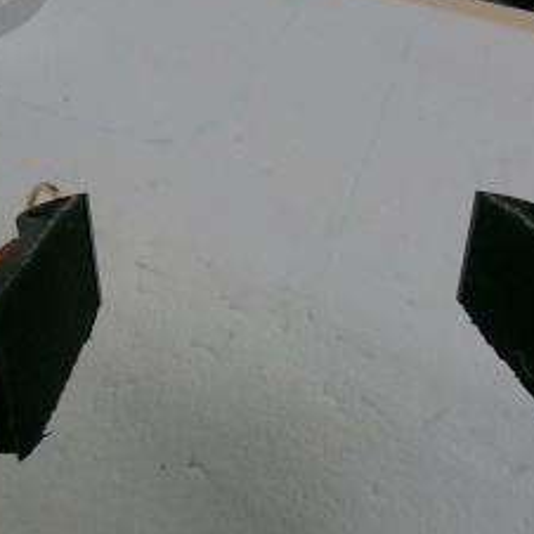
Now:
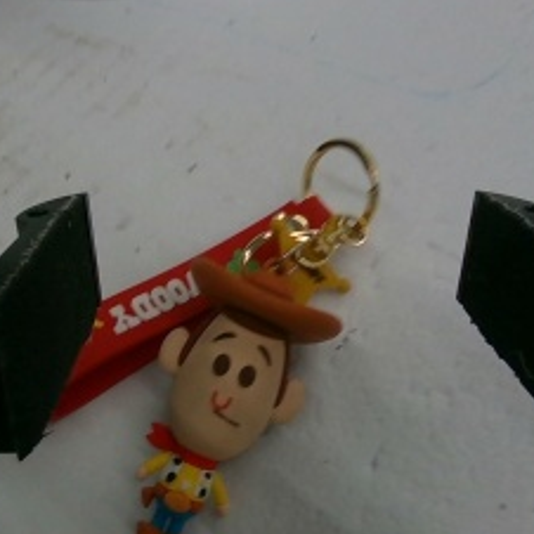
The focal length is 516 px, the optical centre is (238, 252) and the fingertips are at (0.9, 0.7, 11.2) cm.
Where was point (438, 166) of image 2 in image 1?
[156, 200]
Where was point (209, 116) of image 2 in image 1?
out of view
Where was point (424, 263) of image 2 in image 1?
[131, 280]
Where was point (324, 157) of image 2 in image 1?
[37, 197]
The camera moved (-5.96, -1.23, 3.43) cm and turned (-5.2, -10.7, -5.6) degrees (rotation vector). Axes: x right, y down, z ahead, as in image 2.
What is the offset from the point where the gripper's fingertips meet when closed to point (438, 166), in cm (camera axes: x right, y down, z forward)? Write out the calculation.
In image 1: (156, 200)
Lens distortion: small
With the camera's turn undone = (156, 200) rotated by (5.2, 10.7, 5.6) degrees = (260, 150)
Parallax in x = 260 - 438 = -178 px
Pixels from centre = 260 - 238 = 22 px
Depth = (focal length * move right - pixels from centre * move ahead) / parallax = (516 * (-5.96) - 22 * 3.43) / (-178) = (-3075.36 - 75.46) / (-178) = -3150.82 / (-178) = 17.7 cm
Right of the camera = (x - centre x) * depth / focal length = (438 - 238) * 17.7 / 516 = 6.9 cm
Down from the camera = (y - centre y) * depth / focal length = (166 - 252) * 17.7 / 516 = -3.0 cm
Offset = (right, down, depth) - fingertips = (6.9, -3.0, 17.7) - (0.9, 0.7, 11.2) = (6.0, -3.7, 6.5) cm
Between the fingers? no
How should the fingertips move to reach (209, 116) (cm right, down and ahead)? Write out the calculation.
In image 1: out of view, so can't triangulate
Depth ~ 19.5 cm
Right of the camera = (x - centre x) * depth / focal length = (209 - 238) * 19.5 / 516 = -1.1 cm
Down from the camera = (y - centre y) * depth / focal length = (116 - 252) * 19.5 / 516 = -5.1 cm
Offset = (right, down, depth) - fingertips = (-1.1, -5.1, 19.5) - (0.9, 0.7, 11.2) = (-2.0, -5.8, 8.3) cm
Between the fingers? no
